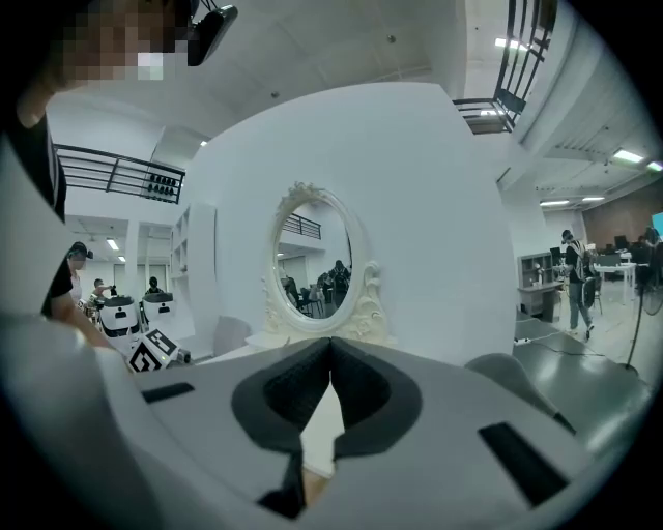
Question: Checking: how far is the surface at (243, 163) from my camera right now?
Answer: 107.1 centimetres.

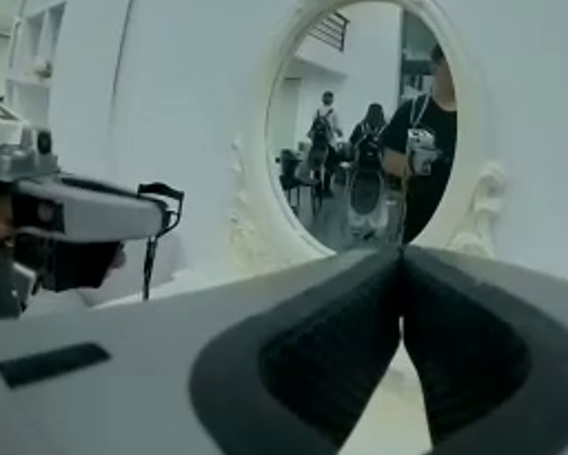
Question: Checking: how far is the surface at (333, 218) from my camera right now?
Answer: 78.5 centimetres.

